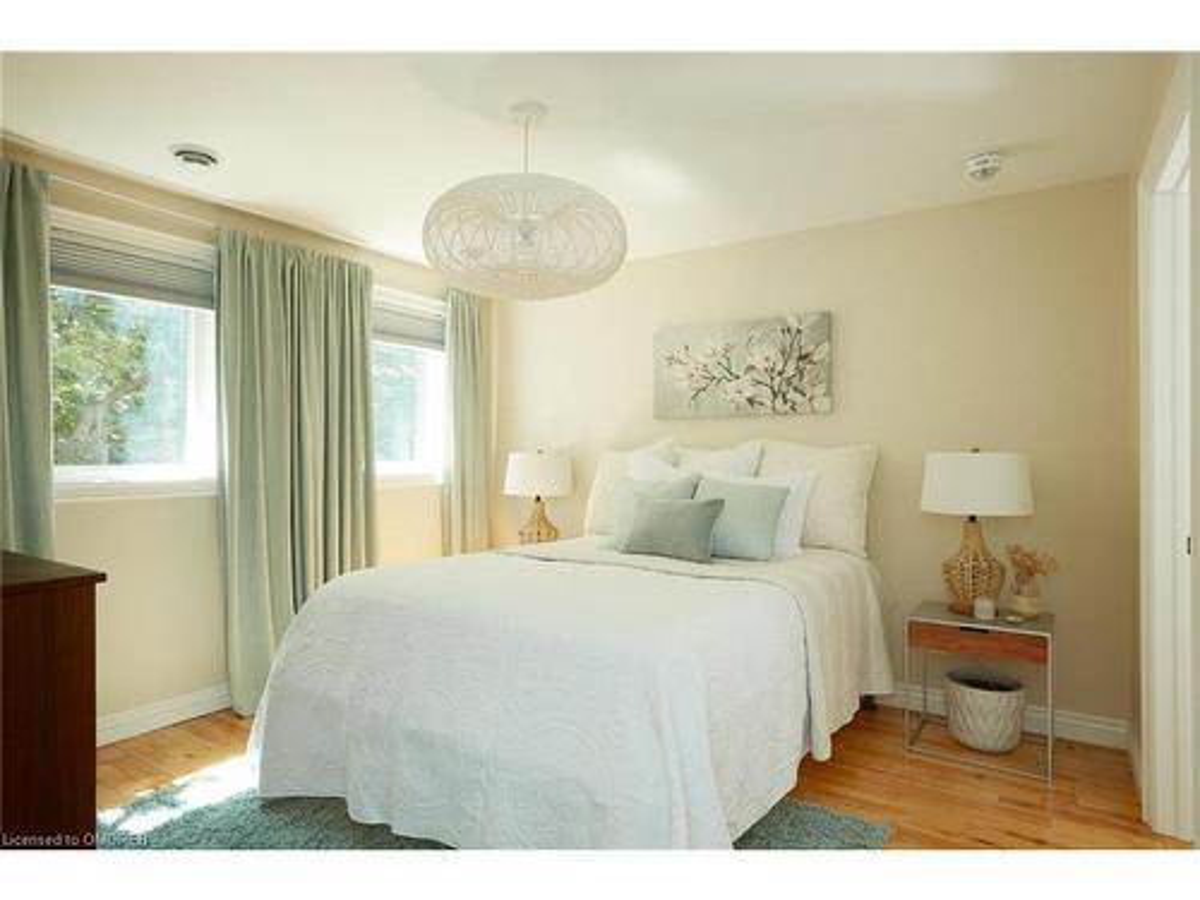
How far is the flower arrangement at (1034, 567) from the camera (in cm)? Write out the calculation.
Edge pixels: (1029, 546), (1029, 596)
True size ≈ 20.3 cm
Size in pixels = 596 - 546 = 50 px
Focal length ≈ 740 px
Distance = focal length · true size / size in pixels = 740 · 20.3 / 50 = 300.4 cm
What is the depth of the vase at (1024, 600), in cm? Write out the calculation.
Edge pixels: (1028, 577), (1028, 618)
True size ≈ 16.3 cm
Size in pixels = 618 - 577 = 41 px
Distance = focal length · true size / size in pixels = 740 · 16.3 / 41 = 294.2 cm
